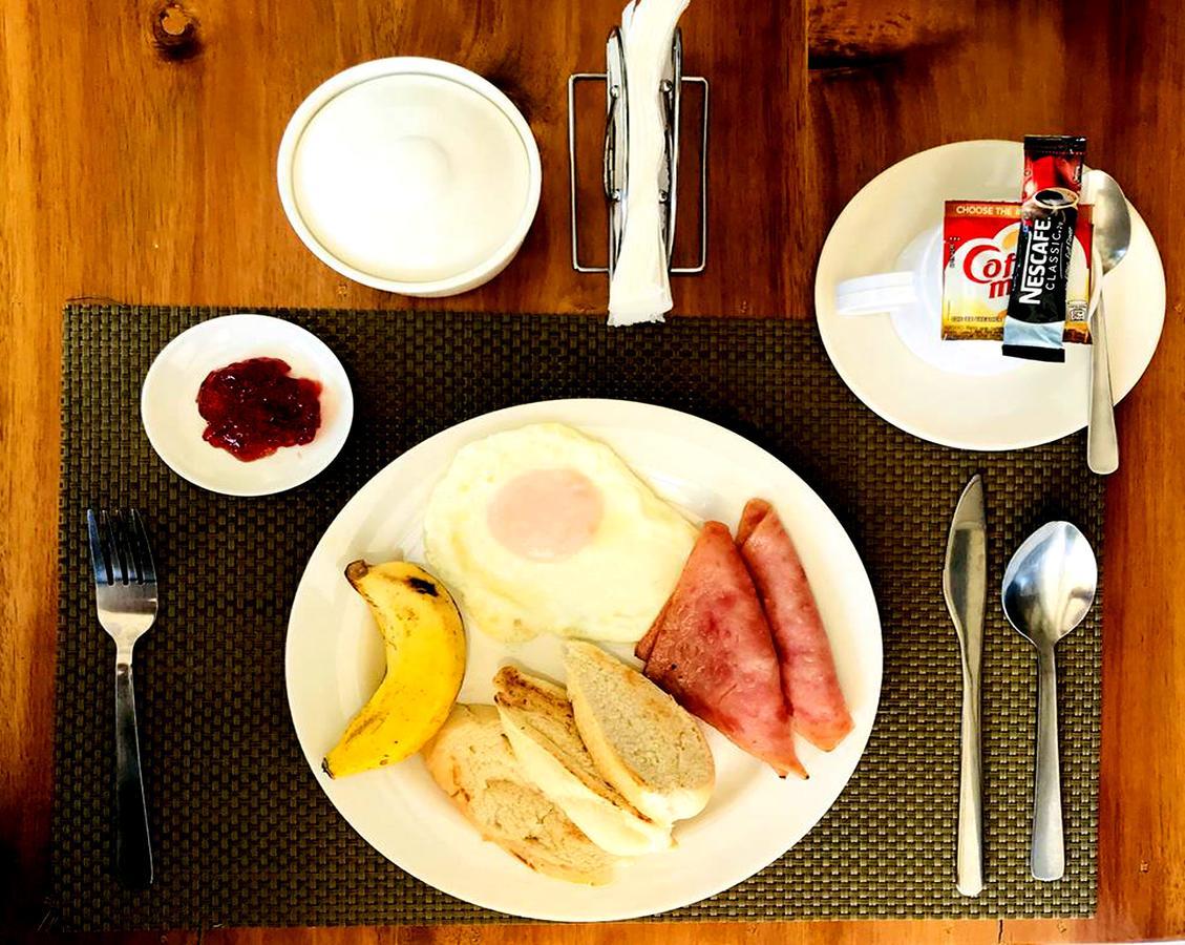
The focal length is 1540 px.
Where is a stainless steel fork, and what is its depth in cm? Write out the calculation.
Location: (126, 626)
Opposite edges: (119, 512), (133, 886)
Size in the image = √((133 − 119)² + (886 − 512)²) = 374 px
Actual size ≈ 16.7 cm
Depth = focal length × actual size / size in the image = 1540 × 16.7 / 374 = 68.8 cm
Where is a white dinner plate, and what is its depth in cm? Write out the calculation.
Location: (741, 779)
Opposite edges: (291, 698), (879, 642)
Size in the image = √((879 − 291)² + (698 − 642)²) = 591 px
Actual size ≈ 26.1 cm
Depth = focal length × actual size / size in the image = 1540 × 26.1 / 591 = 68.0 cm
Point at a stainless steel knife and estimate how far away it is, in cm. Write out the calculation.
Location: (971, 646)
Opposite edges: (971, 891), (974, 476)
Size in the image = √((974 − 971)² + (891 − 476)²) = 415 px
Actual size ≈ 18.8 cm
Depth = focal length × actual size / size in the image = 1540 × 18.8 / 415 = 69.8 cm
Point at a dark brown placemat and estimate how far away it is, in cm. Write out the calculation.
Location: (438, 384)
Opposite edges: (61, 620), (1099, 633)
Size in the image = √((1099 − 61)² + (633 − 620)²) = 1038 px
Actual size ≈ 47.1 cm
Depth = focal length × actual size / size in the image = 1540 × 47.1 / 1038 = 69.9 cm
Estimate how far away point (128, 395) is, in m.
0.694
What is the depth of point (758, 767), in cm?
68.9
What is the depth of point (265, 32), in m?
0.701
